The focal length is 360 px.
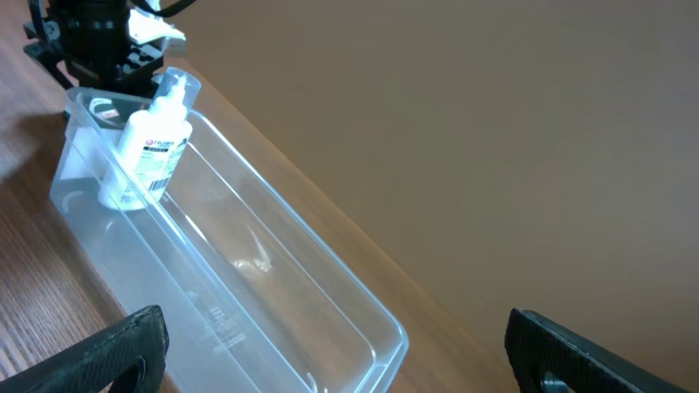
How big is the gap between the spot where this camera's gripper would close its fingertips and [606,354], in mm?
58

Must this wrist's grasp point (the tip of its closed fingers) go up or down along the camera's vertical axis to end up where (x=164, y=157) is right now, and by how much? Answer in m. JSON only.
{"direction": "up", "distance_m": 0.069}

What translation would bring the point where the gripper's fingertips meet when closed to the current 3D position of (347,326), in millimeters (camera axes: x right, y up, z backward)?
(2, -91, -242)

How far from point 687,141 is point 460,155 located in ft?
0.912

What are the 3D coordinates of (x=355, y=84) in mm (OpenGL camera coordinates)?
(17, 198, -633)

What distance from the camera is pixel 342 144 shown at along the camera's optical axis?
26.08 inches

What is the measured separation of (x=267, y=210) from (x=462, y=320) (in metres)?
0.434

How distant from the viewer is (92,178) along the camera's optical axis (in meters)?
0.270

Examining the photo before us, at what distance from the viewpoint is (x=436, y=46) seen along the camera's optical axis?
0.558 m

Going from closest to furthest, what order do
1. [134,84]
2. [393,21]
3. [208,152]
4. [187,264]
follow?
[187,264]
[134,84]
[208,152]
[393,21]

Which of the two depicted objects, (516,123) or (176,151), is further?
(516,123)

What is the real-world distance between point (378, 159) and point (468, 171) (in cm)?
15.5

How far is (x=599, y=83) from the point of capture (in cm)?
47.1

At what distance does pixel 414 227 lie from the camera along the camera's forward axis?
0.624 meters

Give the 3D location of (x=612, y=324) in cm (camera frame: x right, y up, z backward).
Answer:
(39.3, -19.2, -51.8)

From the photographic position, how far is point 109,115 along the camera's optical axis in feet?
0.968

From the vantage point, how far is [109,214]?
0.883ft

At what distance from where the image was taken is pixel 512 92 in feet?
1.707

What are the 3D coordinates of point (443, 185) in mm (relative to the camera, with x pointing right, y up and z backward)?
(163, 17, -591)

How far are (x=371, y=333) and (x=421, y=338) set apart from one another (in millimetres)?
232

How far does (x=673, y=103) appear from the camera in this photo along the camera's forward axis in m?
0.443

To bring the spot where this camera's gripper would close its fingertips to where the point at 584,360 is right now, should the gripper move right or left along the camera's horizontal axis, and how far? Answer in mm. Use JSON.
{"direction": "right", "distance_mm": 46}

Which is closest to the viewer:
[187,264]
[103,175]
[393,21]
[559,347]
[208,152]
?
[559,347]

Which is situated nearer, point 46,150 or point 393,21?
point 46,150

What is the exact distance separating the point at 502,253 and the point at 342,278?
0.361m

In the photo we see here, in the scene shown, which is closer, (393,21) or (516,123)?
(516,123)

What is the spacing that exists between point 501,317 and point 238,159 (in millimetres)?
492
